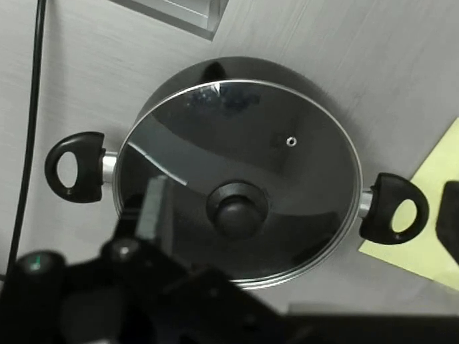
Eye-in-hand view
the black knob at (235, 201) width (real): 0.06 metres
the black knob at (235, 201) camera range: 0.45 metres
